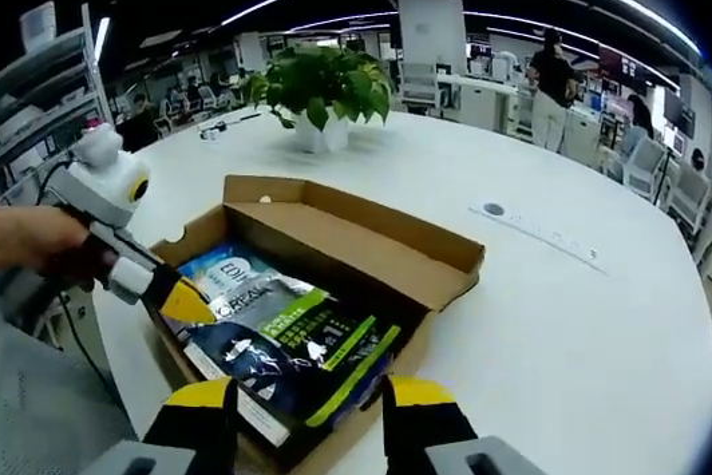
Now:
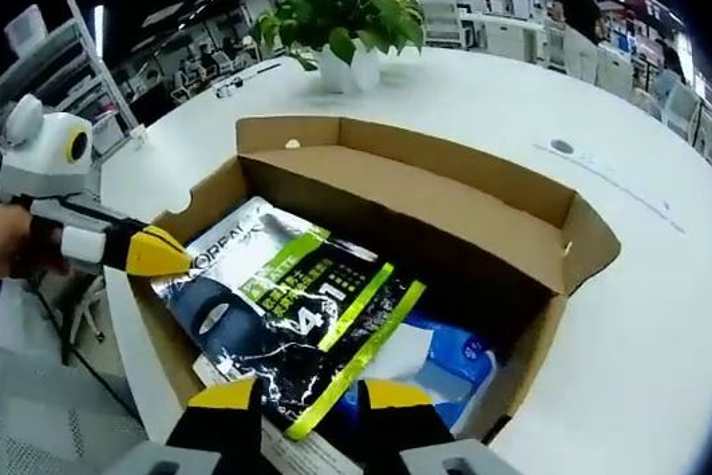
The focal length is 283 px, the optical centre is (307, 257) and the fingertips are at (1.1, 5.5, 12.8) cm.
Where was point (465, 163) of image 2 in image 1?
[399, 225]
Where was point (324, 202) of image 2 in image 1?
[284, 248]
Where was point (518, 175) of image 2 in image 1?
[440, 235]
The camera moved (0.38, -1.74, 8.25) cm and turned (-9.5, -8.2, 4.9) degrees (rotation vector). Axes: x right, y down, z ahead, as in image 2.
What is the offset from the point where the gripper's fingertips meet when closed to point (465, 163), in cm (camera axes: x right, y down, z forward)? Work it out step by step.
Match in image 1: (399, 225)
Lens distortion: too large to triangulate
Depth ≈ 23.6 cm
Right of the camera ≈ 15.5 cm
Down from the camera ≈ -9.2 cm
Offset = (right, down, depth) - fingertips = (15.5, -9.2, 23.6) - (1.1, 5.5, 12.8) = (14.4, -14.7, 10.8) cm
Is that point where the fingertips would close? no
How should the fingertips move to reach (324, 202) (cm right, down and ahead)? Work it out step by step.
Match in image 1: (284, 248)
Lens distortion: small
With the camera's turn undone = (284, 248) rotated by (9.5, 8.2, -4.9) degrees = (322, 201)
Disparity in x = 322 - 324 = -2 px, too small to triangulate
Depth ≈ 20.4 cm
Right of the camera = (x - centre x) · depth / focal length = (324 - 307) · 20.4 / 283 = 1.2 cm
Down from the camera = (y - centre y) · depth / focal length = (202 - 257) · 20.4 / 283 = -4.0 cm
Offset = (right, down, depth) - fingertips = (1.2, -4.0, 20.4) - (1.1, 5.5, 12.8) = (0.1, -9.5, 7.6) cm
Is that point where the fingertips would close? no
